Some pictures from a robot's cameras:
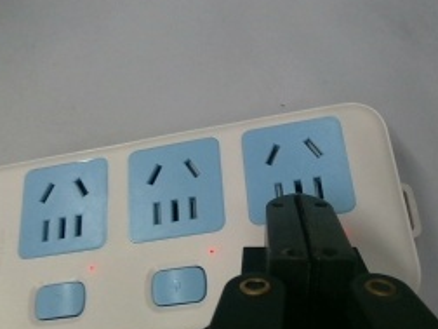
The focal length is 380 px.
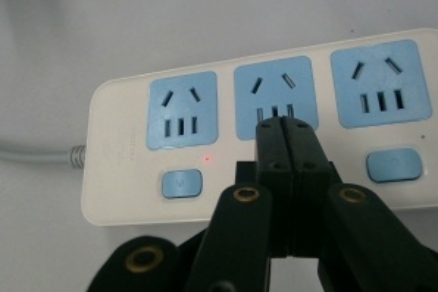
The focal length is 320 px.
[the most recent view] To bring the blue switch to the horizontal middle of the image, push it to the left.
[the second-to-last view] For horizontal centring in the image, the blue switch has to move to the right.
